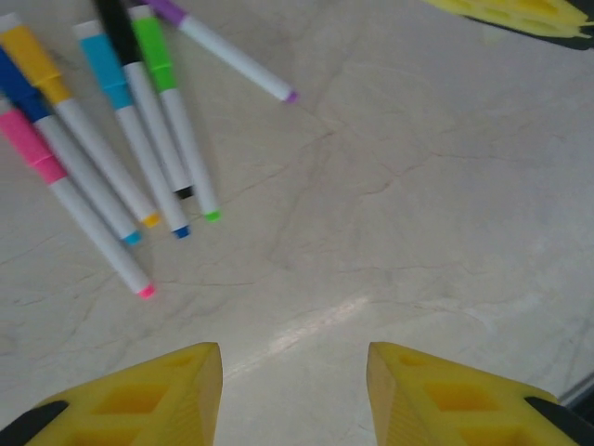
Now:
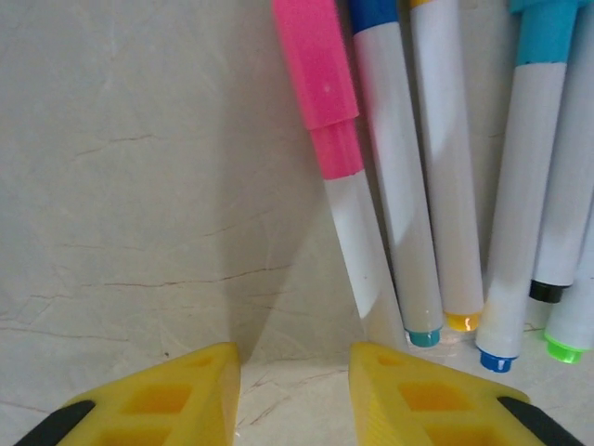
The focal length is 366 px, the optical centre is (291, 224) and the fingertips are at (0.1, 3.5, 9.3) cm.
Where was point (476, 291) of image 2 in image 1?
[147, 205]
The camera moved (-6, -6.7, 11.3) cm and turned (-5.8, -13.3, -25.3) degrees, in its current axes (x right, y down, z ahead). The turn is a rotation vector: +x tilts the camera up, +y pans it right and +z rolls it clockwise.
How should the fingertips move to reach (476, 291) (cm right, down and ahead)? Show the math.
Match in image 1: (147, 205)
Lens distortion: small
Corrected for the turn = (147, 205) rotated by (5.8, 13.3, 25.3) degrees = (263, 131)
Shift in x = 263 - 476 = -213 px
Pixels from centre = 263 - 291 = -28 px
Depth = (focal length × move right - pixels from centre × move ahead) / shift = (366 × (-6) - (-28) × 11.3) / (-213) = (-2196 - (-316.4)) / (-213) = -1879.6 / (-213) = 8.8 cm
Right of the camera = (x - centre x) × depth / focal length = (476 - 291) × 8.8 / 366 = 4.4 cm
Down from the camera = (y - centre y) × depth / focal length = (291 - 224) × 8.8 / 366 = 1.6 cm
Offset = (right, down, depth) - fingertips = (4.4, 1.6, 8.8) - (0.1, 3.5, 9.3) = (4.3, -1.9, -0.5) cm
If I closed now, would that point be between the fingertips? no
